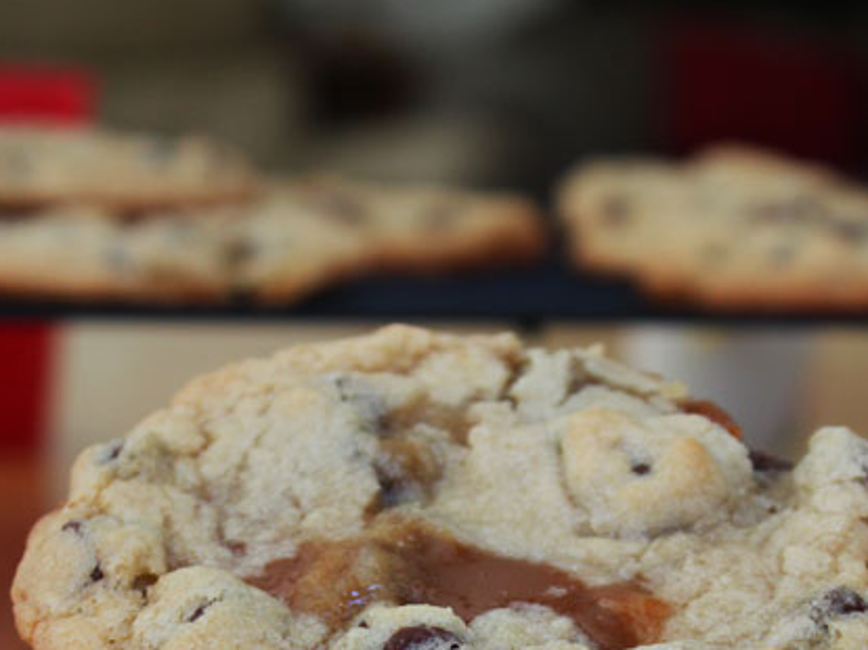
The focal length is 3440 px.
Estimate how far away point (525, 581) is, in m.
0.36
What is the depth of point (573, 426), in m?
0.37
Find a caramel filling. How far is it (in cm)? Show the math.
Location: (453, 583)
Edge pixels: (273, 562), (667, 609)
Span in pixels = √((667 - 273)² + (609 - 562)²) = 397 px
Real span ≈ 4.1 cm
Distance from the camera = focal length · real span / span in pixels = 3440 · 4.1 / 397 = 35.5 cm
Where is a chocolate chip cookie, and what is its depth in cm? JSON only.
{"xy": [487, 602], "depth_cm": 35.4}
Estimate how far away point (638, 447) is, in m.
0.37
